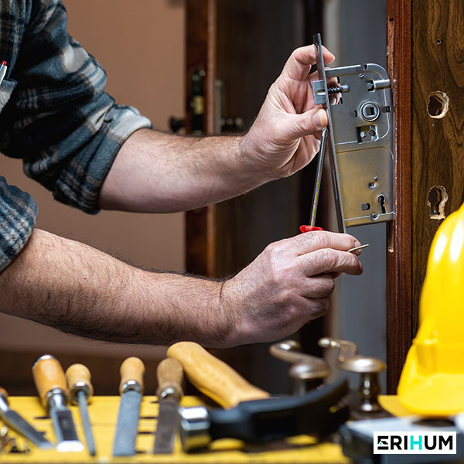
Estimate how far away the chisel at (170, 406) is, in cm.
140.5
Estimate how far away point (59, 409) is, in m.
1.417
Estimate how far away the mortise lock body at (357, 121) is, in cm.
159.1
